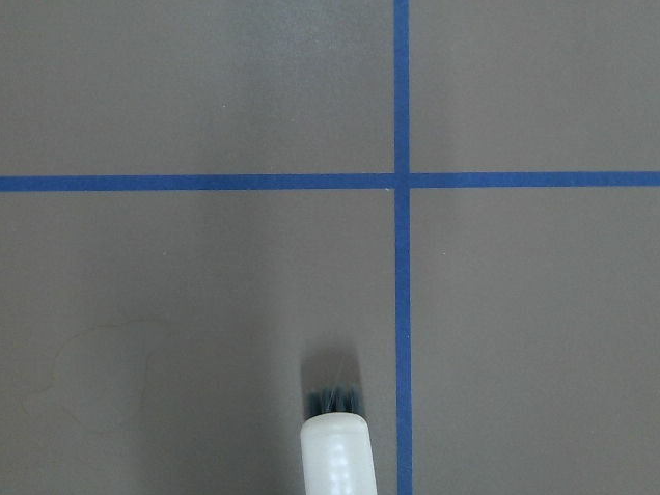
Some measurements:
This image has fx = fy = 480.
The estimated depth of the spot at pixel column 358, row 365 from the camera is 312mm.
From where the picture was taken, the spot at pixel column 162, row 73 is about 308mm away.
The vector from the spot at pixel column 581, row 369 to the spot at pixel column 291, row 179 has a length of 228mm.
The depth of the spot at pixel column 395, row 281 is 312mm.
